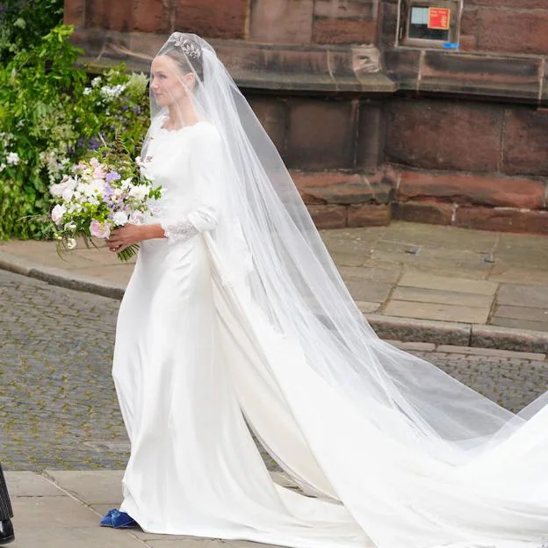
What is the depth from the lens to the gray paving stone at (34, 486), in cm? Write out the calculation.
Edges: (9, 493), (61, 490)
Physical span parallel to the image plane: about 22.9 cm
Span in pixels = sqrt((61 - 9)^2 + (493 - 490)^2) = 52 px
Focal length: about 2680 px
Depth = focal length * physical span / span in pixels = 2680 * 22.9 / 52 = 1180.2 cm
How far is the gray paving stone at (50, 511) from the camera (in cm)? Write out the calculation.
Edges: (13, 518), (97, 515)
Physical span parallel to the image plane: about 34.6 cm
Span in pixels = sqrt((97 - 13)^2 + (518 - 515)^2) = 84 px
Depth = focal length * physical span / span in pixels = 2680 * 34.6 / 84 = 1103.9 cm
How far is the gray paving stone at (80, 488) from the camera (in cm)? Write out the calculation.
Edges: (45, 473), (122, 475)
Physical span parallel to the image plane: about 34.6 cm
Span in pixels = sqrt((122 - 45)^2 + (475 - 473)^2) = 77 px
Depth = focal length * physical span / span in pixels = 2680 * 34.6 / 77 = 1204.3 cm
